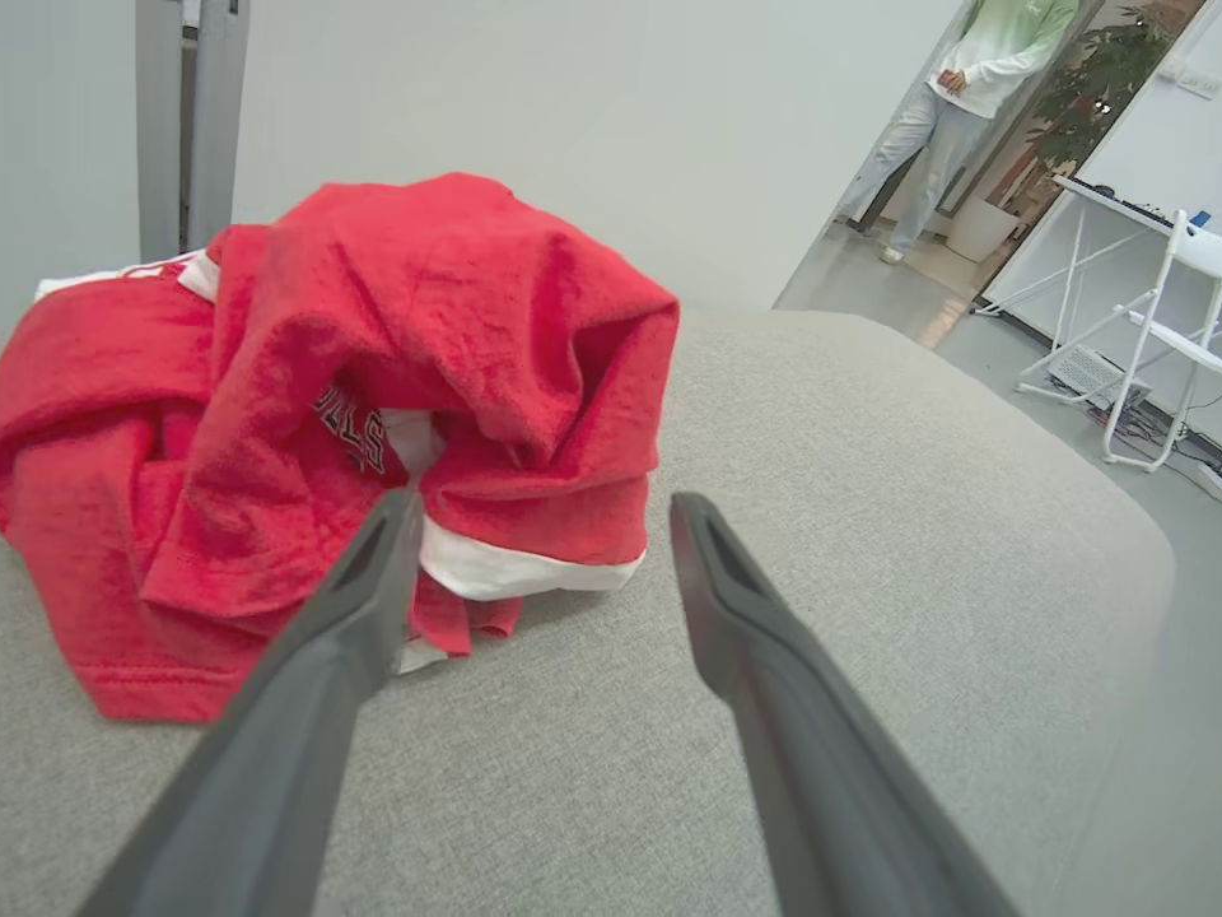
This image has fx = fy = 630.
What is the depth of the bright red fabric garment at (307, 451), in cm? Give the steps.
True span ≈ 21.3 cm
Opposite edges: (23, 558), (678, 313)
Span in pixels = √((678 − 23)² + (558 − 313)²) = 699 px
Depth = focal length × true span / span in pixels = 630 × 21.3 / 699 = 19.2 cm
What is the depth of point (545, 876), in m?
0.19
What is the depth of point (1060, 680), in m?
0.38
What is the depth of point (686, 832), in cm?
21.7
